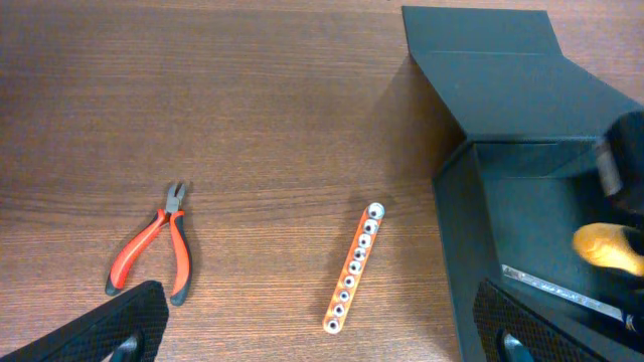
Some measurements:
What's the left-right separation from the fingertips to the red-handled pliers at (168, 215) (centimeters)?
14.1 centimeters left
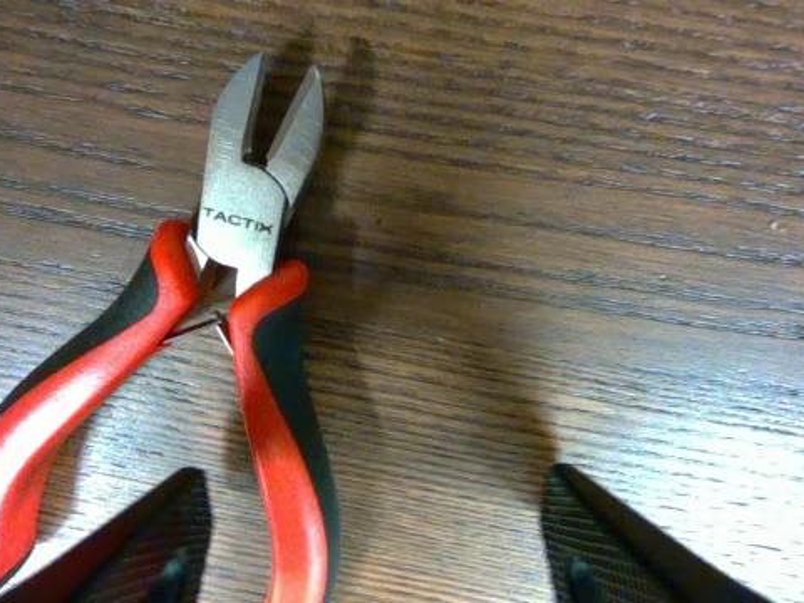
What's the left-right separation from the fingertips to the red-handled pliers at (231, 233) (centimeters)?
2.0 centimeters left
